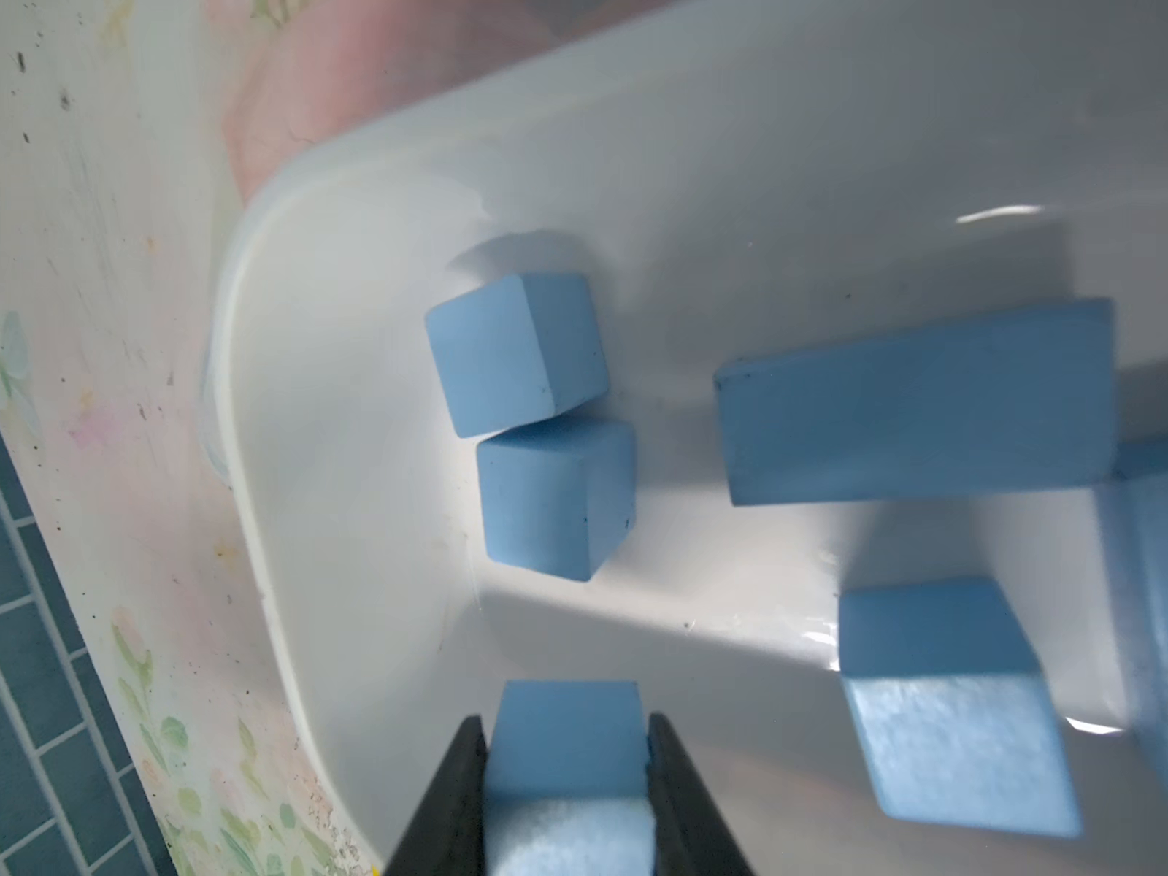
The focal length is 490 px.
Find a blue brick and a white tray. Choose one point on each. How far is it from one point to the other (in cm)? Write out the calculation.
Blue brick: pixel (516, 342), depth ≈ 10.7 cm
White tray: pixel (764, 162), depth ≈ 10.3 cm
Offset across the image ≈ 6.2 cm
Depth offset = 10.7 - 10.3 = 0.4 cm
Total distance = sqrt(offset across the image^2 + depth offset^2) = sqrt(6.2^2 + 0.4^2) = 6.2 cm
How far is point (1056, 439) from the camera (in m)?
0.081
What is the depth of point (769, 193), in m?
0.104
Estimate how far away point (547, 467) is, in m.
0.110
